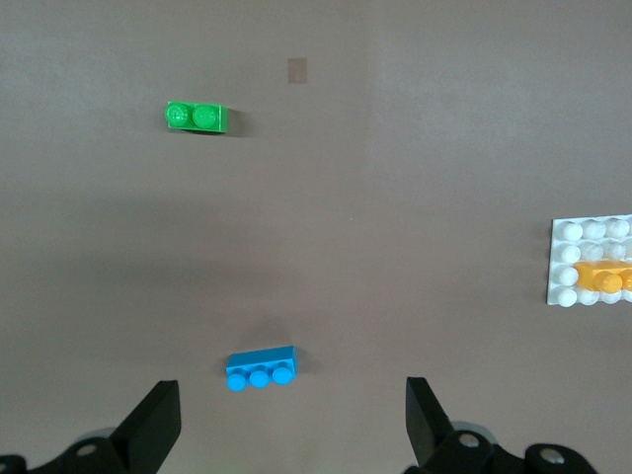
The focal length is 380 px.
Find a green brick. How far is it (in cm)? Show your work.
Pixel: (185, 116)
Opposite edges: (195, 131), (197, 103)
Apparent size = √((197 − 195)² + (131 − 103)²) = 28 px
Actual size ≈ 3.1 cm
Distance = focal length × actual size ÷ apparent size = 380 × 3.1 ÷ 28 = 42.1 cm
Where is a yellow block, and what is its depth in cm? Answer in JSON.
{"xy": [606, 276], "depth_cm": 50.1}
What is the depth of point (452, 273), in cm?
54.5
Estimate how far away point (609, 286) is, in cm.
49.9
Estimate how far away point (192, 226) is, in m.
0.522
